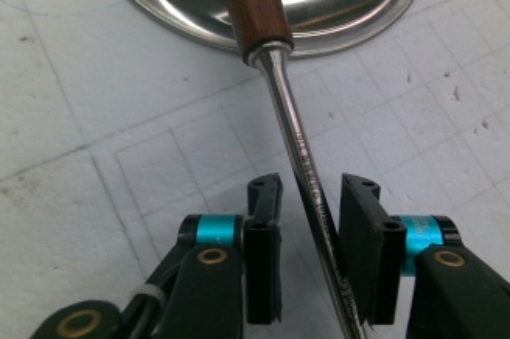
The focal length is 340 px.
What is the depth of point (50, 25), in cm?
12.3
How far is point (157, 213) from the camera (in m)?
0.110
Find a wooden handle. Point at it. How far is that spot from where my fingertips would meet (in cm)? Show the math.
Where the fingertips would meet: pixel (307, 209), depth ~ 11.4 cm
Wooden handle: pixel (258, 19), depth ~ 10.0 cm
Ahead = object depth - fingertip depth = 10.0 - 11.4 = -1.4 cm
Right of the fingertips ~ -1.5 cm
Down from the fingertips ~ -5.7 cm
Distance = sqrt(ahead**2 + right**2 + down**2) = sqrt((-1.4)**2 + (-1.5)**2 + (-5.7)**2) = 6.1 cm
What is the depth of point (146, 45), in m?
0.126
